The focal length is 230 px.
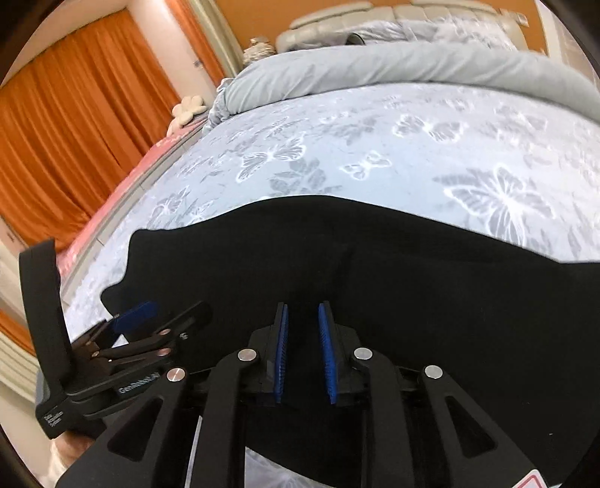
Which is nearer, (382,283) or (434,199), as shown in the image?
(382,283)

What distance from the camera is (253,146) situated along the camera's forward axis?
49.9 centimetres

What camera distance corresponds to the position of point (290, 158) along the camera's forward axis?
0.380 metres

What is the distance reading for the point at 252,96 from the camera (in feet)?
2.675

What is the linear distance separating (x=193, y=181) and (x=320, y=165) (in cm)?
34.3

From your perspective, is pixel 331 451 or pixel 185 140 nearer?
pixel 331 451

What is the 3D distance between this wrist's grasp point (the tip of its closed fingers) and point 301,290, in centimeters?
5.0

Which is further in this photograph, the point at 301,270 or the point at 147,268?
the point at 147,268

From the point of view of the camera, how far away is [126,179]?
151.9 centimetres

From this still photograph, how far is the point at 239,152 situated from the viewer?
50.4 centimetres

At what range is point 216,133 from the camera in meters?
0.818

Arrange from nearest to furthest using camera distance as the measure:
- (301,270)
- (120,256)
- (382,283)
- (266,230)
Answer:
1. (382,283)
2. (301,270)
3. (266,230)
4. (120,256)

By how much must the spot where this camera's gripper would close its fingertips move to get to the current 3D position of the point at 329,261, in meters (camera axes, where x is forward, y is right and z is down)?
(0.052, 0.021, -0.030)

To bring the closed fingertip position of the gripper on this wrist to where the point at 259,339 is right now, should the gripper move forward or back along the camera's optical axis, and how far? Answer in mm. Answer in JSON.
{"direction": "back", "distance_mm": 37}

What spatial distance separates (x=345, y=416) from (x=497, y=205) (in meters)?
0.234

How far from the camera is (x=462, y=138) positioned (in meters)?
0.256

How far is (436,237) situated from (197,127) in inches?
77.47

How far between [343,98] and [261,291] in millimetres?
614

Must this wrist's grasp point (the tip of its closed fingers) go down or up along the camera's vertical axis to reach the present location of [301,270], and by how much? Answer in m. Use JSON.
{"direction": "up", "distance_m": 0.022}

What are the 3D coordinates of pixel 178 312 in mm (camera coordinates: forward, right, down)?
(220, -131, 64)

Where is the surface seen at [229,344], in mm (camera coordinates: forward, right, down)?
(177, -60, 76)

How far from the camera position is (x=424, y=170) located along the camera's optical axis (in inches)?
9.46

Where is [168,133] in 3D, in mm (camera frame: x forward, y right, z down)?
(1799, -1304, -1173)

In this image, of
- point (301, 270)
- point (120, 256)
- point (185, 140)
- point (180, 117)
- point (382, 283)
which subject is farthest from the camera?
point (180, 117)

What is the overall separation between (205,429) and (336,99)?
725 mm

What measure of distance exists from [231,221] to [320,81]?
0.719 metres

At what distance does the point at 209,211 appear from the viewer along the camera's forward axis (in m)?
0.363
